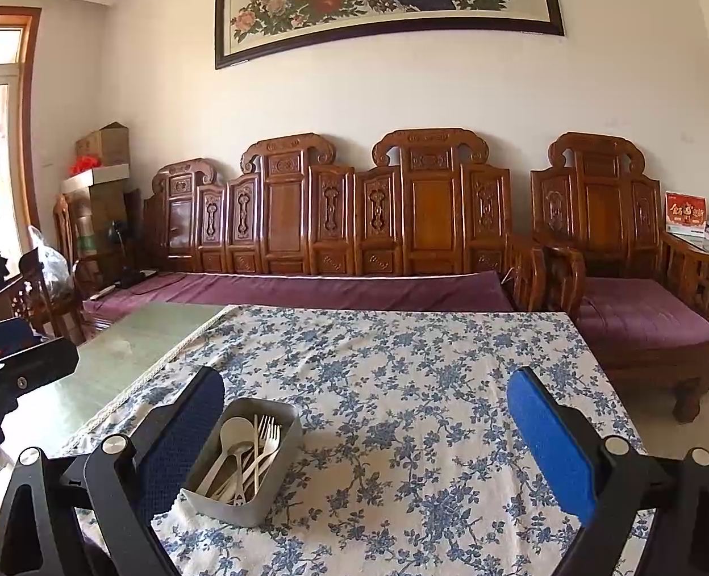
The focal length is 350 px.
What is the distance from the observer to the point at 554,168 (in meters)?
1.311

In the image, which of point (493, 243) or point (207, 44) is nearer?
point (493, 243)

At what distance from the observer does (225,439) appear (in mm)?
488

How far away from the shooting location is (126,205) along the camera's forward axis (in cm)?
194.6

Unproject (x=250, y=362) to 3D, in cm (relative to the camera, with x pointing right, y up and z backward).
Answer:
(-23.2, -16.8, -75.0)

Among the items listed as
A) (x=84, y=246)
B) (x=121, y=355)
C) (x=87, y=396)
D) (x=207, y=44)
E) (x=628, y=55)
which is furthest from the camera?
(x=84, y=246)

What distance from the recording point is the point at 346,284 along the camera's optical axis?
58.95 inches

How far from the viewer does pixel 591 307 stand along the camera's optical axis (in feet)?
3.262

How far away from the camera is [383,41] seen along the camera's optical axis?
1.353m

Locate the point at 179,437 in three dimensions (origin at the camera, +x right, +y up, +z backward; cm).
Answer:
(-4.8, -4.1, -8.1)

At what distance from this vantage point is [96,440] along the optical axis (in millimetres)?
478

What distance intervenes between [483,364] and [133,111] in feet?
8.193

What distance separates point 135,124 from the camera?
1.833 meters

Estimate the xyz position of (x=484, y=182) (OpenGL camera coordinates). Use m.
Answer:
(0.567, 0.461, -1.408)

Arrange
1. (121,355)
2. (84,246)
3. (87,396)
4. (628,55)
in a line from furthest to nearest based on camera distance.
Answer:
(84,246)
(628,55)
(121,355)
(87,396)

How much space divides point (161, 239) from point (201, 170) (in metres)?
0.522

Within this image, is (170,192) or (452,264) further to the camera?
(170,192)

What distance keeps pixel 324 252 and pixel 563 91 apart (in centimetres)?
139.1

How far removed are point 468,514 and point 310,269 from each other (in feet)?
4.653

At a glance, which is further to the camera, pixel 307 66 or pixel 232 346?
pixel 307 66

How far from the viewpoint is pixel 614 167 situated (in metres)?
1.208

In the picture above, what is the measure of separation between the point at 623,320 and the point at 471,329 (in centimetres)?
58.6

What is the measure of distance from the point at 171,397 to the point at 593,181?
68.04 inches
